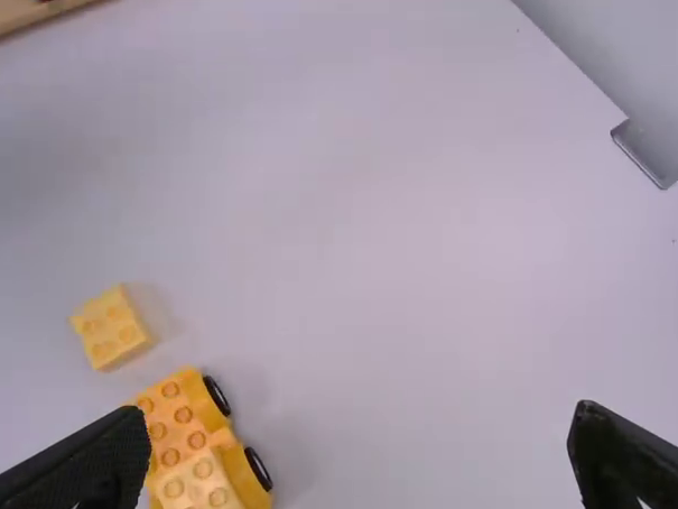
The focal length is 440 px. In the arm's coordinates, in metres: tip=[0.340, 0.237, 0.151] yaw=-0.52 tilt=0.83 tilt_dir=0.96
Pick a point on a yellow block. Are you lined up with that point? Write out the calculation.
Yellow block: at (112, 327)
Going straight down, the gripper lands at: (327, 435)
Error right in the image ≈ -0.128 m
Error up in the image ≈ 0.059 m
Image right, in the arm's axes = (cos(yaw), sin(yaw)) = (cos(-0.52), sin(-0.52)) = (0.868, -0.497)
Image up, in the arm's axes = (-sin(yaw), cos(yaw)) = (0.497, 0.868)
Move = error right × image right + error up × image up = -0.128 × (0.868, -0.497) + 0.059 × (0.497, 0.868) = (-0.082, 0.115) m
Goal = tip + move = (0.340, 0.237) + (-0.082, 0.115) = (0.258, 0.352) m
Distance to move = √((-0.082)² + 0.115²) = 0.141 m
Lined up (within 0.02 m)? 0.141 ≥ 0.02, so no
